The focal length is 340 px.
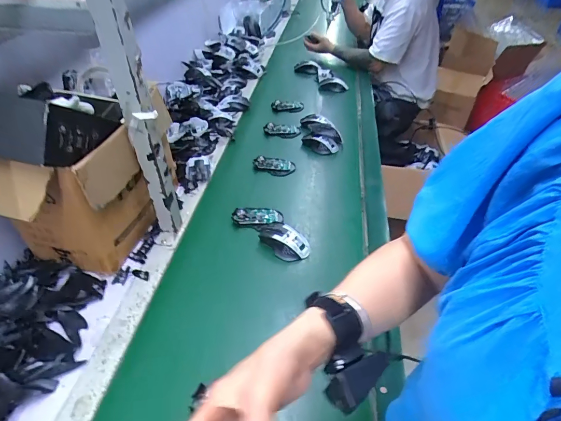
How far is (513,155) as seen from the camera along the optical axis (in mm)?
224

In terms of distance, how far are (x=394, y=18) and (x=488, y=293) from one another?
137.6 centimetres

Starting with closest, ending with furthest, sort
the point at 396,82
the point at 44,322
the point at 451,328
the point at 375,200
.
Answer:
the point at 451,328 < the point at 44,322 < the point at 375,200 < the point at 396,82

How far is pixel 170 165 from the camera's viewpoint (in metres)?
0.84

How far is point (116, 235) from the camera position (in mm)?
663

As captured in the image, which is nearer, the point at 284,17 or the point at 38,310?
the point at 38,310

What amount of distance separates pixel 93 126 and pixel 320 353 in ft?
1.64

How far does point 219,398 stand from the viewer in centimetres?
27.9

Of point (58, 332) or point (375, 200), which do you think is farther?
point (375, 200)

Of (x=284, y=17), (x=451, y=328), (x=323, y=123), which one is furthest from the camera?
(x=284, y=17)

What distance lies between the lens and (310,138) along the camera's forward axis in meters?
1.02

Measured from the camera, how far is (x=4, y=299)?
591mm

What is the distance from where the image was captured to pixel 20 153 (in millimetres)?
492

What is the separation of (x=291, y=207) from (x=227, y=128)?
403 mm

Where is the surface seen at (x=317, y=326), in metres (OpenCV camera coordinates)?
(0.034, 0.107, 0.318)

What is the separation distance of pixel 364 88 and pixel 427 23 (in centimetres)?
35.5

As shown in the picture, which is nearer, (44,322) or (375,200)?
(44,322)

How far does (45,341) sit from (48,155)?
1.040ft

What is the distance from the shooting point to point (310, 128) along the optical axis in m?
1.03

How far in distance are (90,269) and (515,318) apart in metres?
0.71

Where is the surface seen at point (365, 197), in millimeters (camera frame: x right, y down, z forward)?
(214, -33, 864)

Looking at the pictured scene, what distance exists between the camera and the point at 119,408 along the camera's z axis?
25.95 inches

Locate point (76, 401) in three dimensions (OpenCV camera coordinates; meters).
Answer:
(-0.306, 0.286, 0.517)
